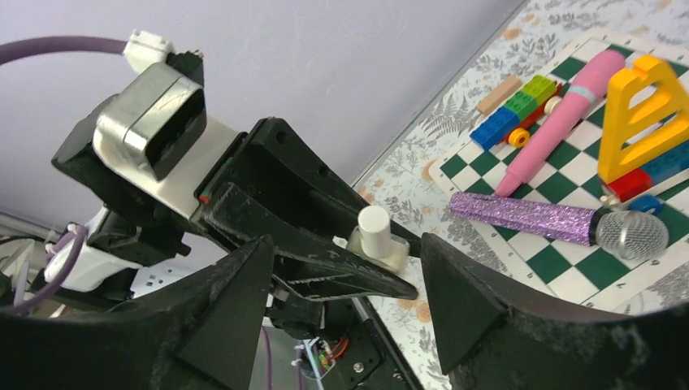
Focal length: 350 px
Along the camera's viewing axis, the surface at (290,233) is 0.190 meters out.
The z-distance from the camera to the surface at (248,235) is 0.180 meters.
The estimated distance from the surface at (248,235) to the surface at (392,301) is 0.397 meters.
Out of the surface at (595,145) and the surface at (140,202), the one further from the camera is the surface at (595,145).
